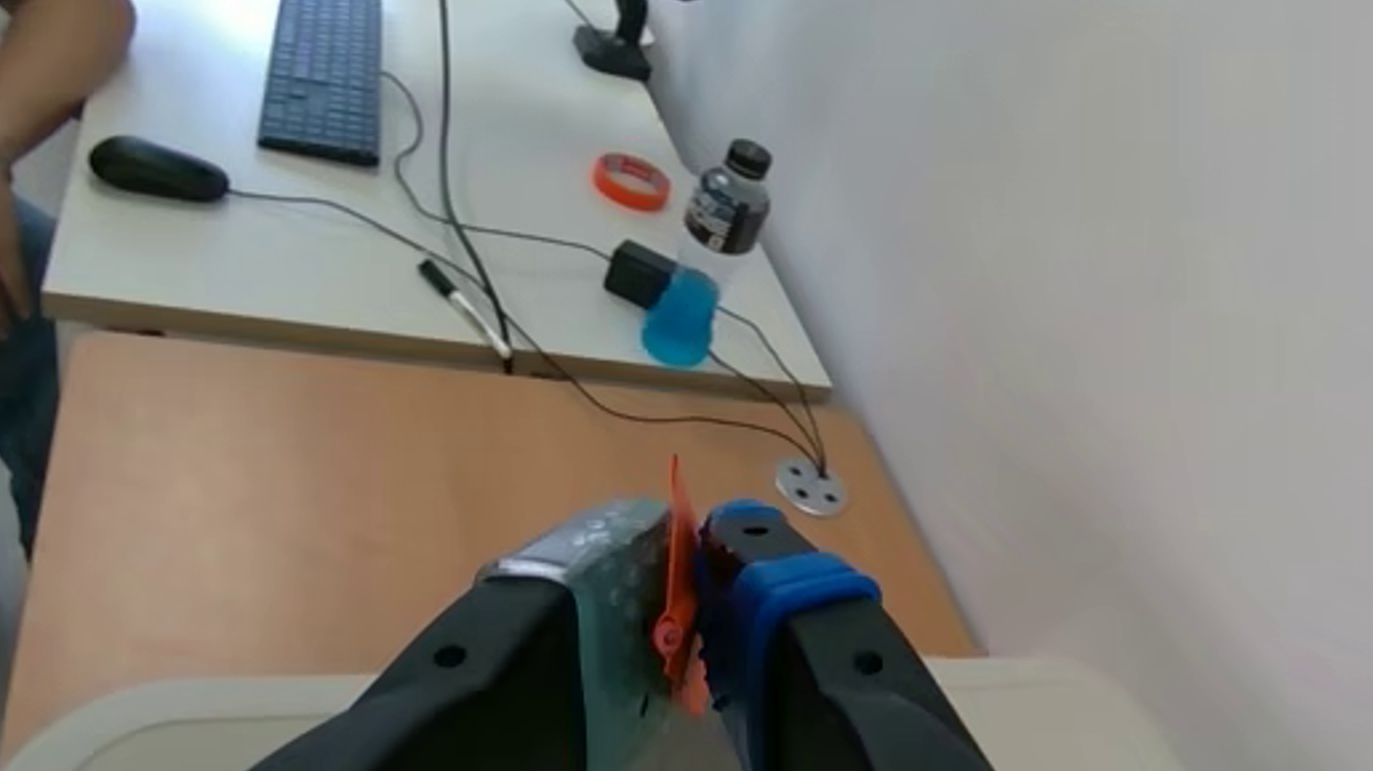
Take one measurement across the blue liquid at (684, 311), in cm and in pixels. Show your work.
True size ~ 9.2 cm
Endpoints: (667, 364), (697, 273)
Apparent size = sqrt((697 - 667)**2 + (364 - 273)**2) = 96 px
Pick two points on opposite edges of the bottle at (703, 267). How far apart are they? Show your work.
True size ~ 22.5 cm
Endpoints: (663, 362), (756, 144)
Apparent size = sqrt((756 - 663)**2 + (362 - 144)**2) = 237 px
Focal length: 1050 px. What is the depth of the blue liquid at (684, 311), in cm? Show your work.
Distance from the camera = focal length * true size / apparent size = 1050 * 9.2 / 96 = 100.6 cm
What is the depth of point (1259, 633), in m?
0.687
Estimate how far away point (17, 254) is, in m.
0.879
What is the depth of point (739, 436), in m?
0.984
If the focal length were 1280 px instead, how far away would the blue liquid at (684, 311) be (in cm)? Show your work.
Distance from the camera = focal length * true size / apparent size = 1280 * 9.2 / 96 = 122.7 cm
